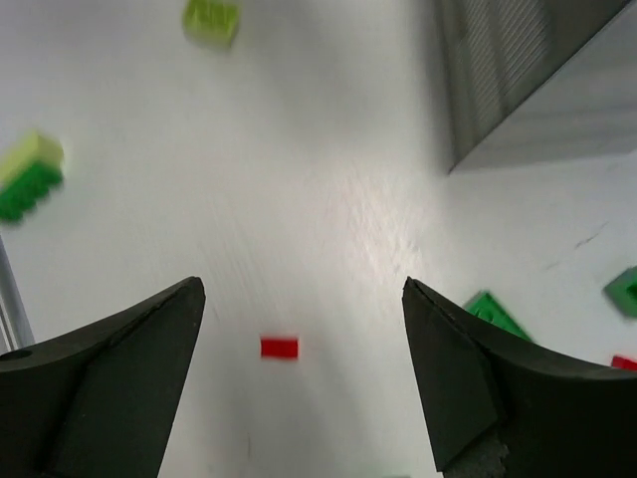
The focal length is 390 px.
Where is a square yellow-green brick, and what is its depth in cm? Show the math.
Pixel: (211, 22)
Edge pixels: (183, 17), (237, 26)
Size in pixels = √((237 − 183)² + (26 − 17)²) = 55 px
True size ≈ 4.8 cm
Distance from the camera = focal length × true size ÷ size in pixels = 390 × 4.8 ÷ 55 = 34.0 cm
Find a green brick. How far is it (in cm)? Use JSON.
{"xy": [483, 306], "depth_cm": 31.8}
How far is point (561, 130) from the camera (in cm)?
25.9
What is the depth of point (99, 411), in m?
0.080
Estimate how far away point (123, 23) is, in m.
0.362
